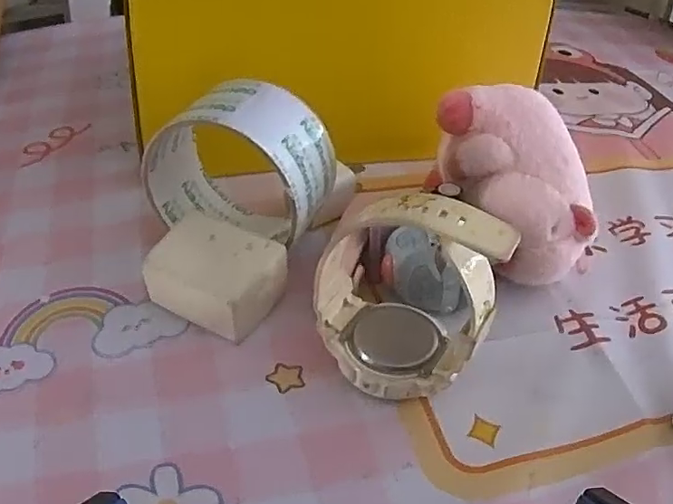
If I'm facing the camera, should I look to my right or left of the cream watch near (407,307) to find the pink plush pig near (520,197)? left
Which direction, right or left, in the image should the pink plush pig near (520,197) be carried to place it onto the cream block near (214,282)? left
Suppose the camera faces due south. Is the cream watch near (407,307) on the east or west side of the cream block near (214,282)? west
